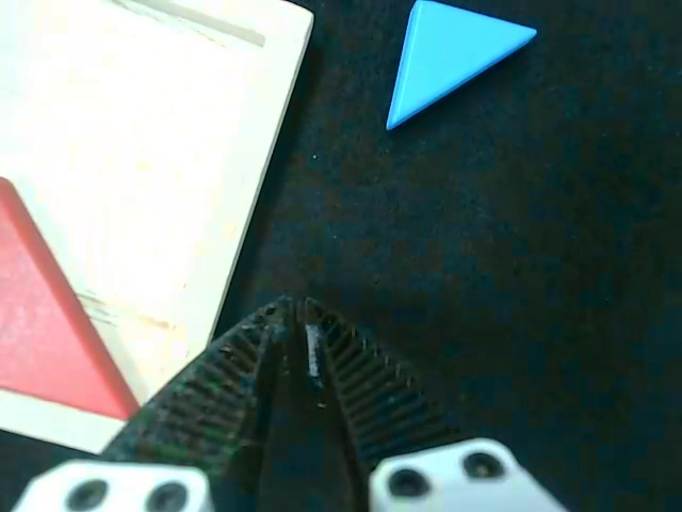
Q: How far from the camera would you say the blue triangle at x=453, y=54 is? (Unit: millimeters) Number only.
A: 127
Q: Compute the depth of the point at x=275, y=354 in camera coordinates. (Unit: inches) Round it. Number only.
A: 4
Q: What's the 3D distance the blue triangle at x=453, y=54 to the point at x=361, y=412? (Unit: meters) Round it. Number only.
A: 0.09
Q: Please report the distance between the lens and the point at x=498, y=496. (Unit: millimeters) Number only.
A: 72
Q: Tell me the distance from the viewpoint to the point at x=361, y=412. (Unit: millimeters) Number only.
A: 92
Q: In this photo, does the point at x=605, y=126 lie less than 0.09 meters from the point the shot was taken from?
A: nope
